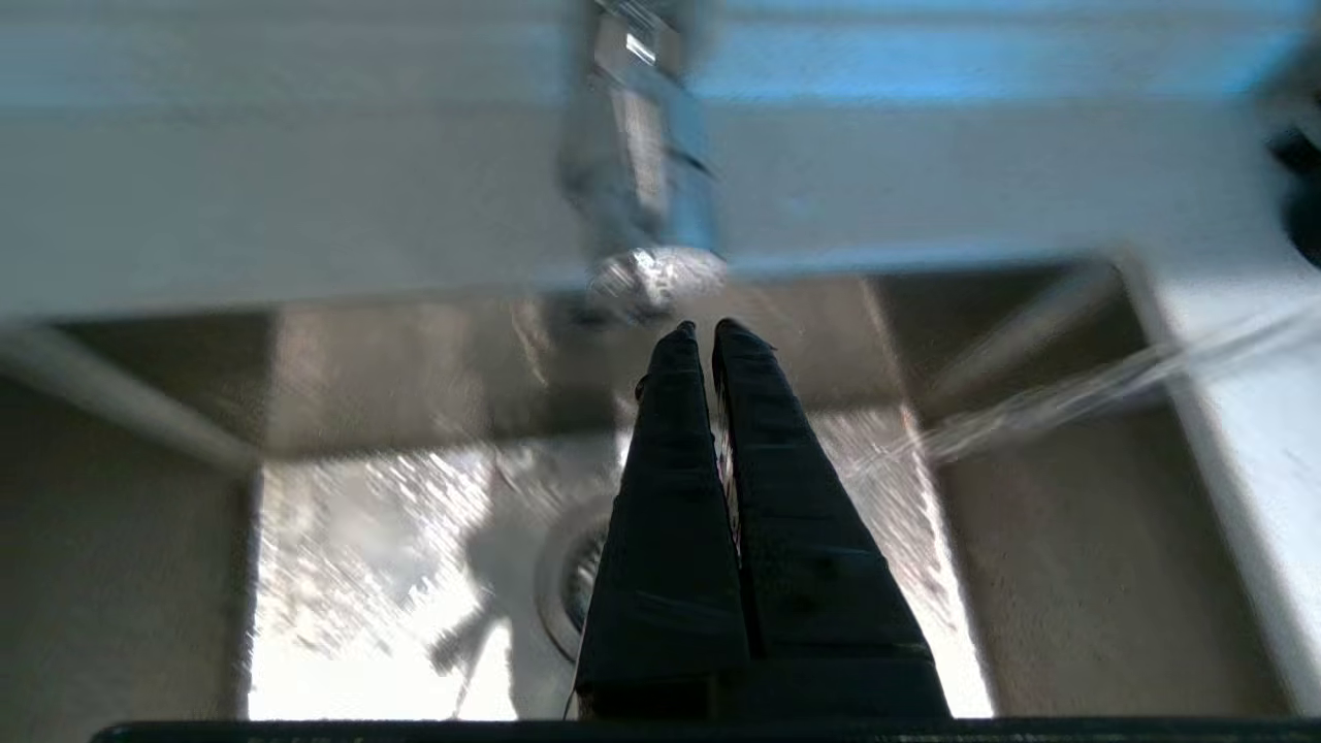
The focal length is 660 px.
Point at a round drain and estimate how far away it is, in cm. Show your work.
Pixel: (575, 540)
Opposite edges: (551, 635), (583, 505)
Span in pixels = √((583 − 551)² + (635 − 505)²) = 134 px
Physical span ≈ 8.2 cm
Distance from the camera = focal length × physical span ÷ span in pixels = 660 × 8.2 ÷ 134 = 40.4 cm
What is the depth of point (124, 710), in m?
0.303
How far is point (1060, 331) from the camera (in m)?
0.340
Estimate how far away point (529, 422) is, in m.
0.403
